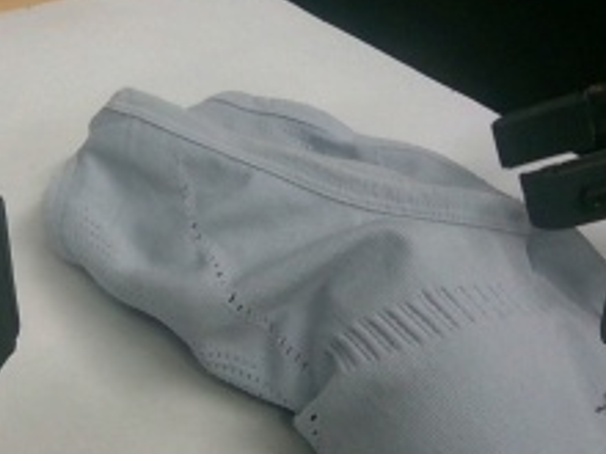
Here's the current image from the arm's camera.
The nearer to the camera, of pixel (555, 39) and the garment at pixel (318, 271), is the garment at pixel (318, 271).
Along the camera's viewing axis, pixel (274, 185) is 233 mm out.
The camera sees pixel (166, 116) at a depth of 250 mm.
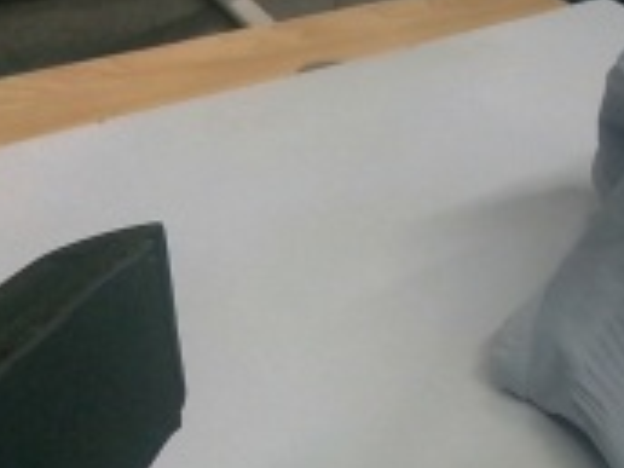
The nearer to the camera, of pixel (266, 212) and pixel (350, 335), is pixel (350, 335).
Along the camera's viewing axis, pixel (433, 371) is 307 mm out.
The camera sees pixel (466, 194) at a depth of 396 mm.
